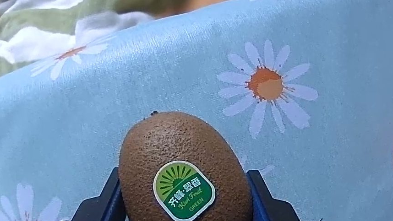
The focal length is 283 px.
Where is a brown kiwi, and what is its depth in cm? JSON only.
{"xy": [184, 190], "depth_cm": 9.1}
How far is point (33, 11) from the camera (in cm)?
39.6
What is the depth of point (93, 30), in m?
0.301
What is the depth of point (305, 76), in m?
0.144
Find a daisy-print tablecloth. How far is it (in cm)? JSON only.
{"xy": [349, 43], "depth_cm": 15.1}
